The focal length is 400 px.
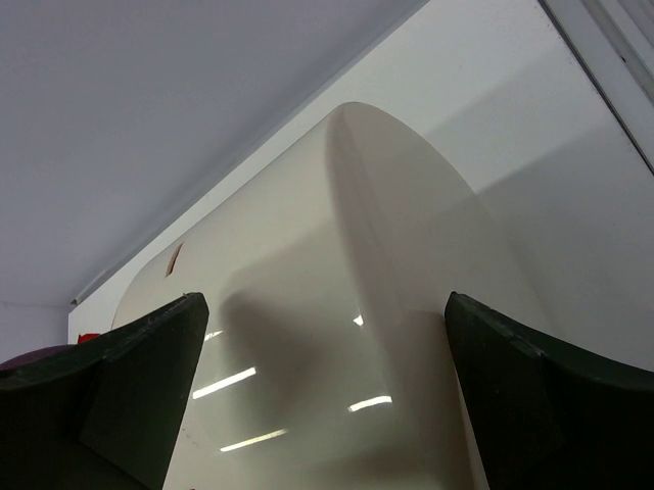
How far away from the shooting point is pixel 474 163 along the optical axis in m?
0.357

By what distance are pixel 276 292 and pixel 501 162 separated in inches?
11.03

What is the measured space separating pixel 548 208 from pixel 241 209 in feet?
0.842

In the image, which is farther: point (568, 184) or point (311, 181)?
point (568, 184)

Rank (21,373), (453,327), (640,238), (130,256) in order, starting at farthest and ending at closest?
(130,256) > (640,238) > (453,327) > (21,373)

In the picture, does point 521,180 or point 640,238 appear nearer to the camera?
point 640,238

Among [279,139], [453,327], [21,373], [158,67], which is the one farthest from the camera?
[279,139]

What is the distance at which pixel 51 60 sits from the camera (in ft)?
1.359

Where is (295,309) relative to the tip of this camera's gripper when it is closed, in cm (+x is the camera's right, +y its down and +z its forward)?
(-0.9, 0.0, -2.0)

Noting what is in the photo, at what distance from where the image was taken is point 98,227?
28.88 inches

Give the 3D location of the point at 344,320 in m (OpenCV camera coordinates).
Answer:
(0.006, 0.022, 0.118)

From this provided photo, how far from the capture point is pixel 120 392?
0.292 feet

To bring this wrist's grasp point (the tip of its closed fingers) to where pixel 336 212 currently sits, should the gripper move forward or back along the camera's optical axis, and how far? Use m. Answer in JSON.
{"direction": "back", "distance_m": 0.021}

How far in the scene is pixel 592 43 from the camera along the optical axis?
1.050 feet

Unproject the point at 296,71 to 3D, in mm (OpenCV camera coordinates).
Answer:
(-34, -218, 510)

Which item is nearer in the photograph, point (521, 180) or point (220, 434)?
point (220, 434)

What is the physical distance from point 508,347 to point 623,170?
0.867 ft

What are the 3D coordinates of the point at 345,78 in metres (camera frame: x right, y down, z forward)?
(0.027, -0.199, 0.483)

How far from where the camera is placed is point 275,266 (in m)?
0.137

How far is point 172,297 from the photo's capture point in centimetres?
17.5

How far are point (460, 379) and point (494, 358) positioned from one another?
1.17 inches

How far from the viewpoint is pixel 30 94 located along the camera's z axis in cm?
44.5

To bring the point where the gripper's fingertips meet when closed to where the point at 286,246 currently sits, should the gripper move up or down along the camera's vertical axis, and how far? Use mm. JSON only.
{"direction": "up", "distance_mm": 20}

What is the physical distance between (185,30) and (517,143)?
0.349 m

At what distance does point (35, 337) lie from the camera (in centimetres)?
93.0

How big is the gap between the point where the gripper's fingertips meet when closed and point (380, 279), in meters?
0.031

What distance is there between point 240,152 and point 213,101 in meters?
0.106
